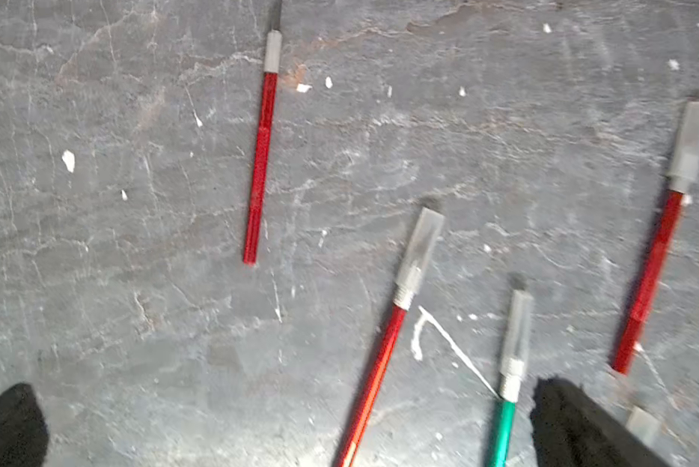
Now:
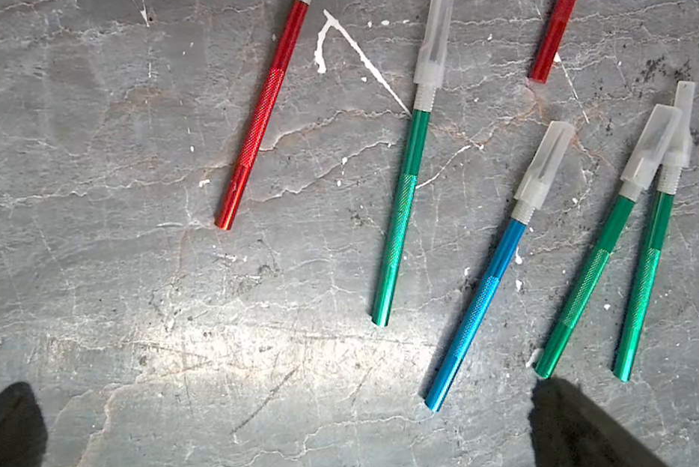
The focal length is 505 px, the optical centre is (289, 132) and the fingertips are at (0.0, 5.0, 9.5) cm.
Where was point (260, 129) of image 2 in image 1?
[366, 411]
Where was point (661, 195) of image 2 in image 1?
out of view
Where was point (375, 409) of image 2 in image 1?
out of view
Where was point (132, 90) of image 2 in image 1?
[266, 371]
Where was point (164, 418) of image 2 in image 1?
out of view
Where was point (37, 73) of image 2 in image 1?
[198, 357]
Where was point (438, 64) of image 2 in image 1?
[522, 359]
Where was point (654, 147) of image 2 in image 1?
out of view
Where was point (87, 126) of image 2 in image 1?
[231, 399]
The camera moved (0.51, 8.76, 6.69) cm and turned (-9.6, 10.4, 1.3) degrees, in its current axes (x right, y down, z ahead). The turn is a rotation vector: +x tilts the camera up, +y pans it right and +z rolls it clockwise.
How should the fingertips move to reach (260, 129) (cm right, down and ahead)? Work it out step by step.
In image 1: (366, 411)
Lens distortion: small, but non-square pixels can throw off triangulation
Depth ≈ 21.0 cm
Right of the camera = (x - centre x) · depth / focal length = (260 - 289) · 21.0 / 505 = -1.2 cm
Down from the camera = (y - centre y) · depth / focal length = (129 - 132) · 21.0 / 505 = -0.1 cm
From the fingertips = (right, down, depth) - fingertips = (-1.2, -0.1, 21.0) - (0.0, 5.0, 9.5) = (-1.2, -5.1, 11.5) cm
Between the fingers? no
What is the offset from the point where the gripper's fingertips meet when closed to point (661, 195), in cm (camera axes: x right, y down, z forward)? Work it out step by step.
In image 1: out of view, so can't triangulate
Depth ≈ 25.5 cm
Right of the camera ≈ 18.8 cm
Down from the camera ≈ 3.0 cm
From the fingertips = (right, down, depth) - fingertips = (18.8, 3.0, 25.5) - (0.0, 5.0, 9.5) = (18.8, -2.0, 16.0) cm
Between the fingers? no
